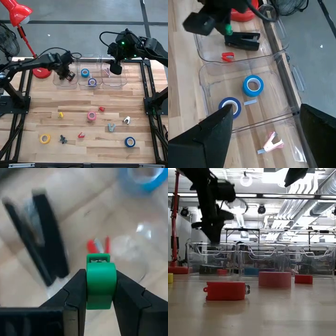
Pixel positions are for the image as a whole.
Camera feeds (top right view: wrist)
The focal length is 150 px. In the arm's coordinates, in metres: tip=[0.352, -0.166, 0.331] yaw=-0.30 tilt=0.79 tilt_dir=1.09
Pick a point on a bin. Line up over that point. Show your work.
Bin: pixel (211, 59)
Spot straight below the gripper: (236, 139)
Gap right in the image ≈ -0.092 m
Gap up in the image ≈ 0.244 m
Image right, in the arm's axes = (cos(yaw), sin(yaw)) = (cos(-0.30), sin(-0.30)) = (0.955, -0.296)
Image up, in the arm's axes = (-sin(yaw), cos(yaw)) = (0.296, 0.955)
Move = gap right × image right + gap up × image up = -0.092 × (0.955, -0.296) + 0.244 × (0.296, 0.955) = (-0.016, 0.260) m
Target = tip + move = (0.352, -0.166) + (-0.016, 0.260) = (0.336, 0.094) m
Length of the move = √((-0.016)² + 0.260²) = 0.260 m
Lined up to begin with (within 0.02 m)? 0.260 ≥ 0.02, so no
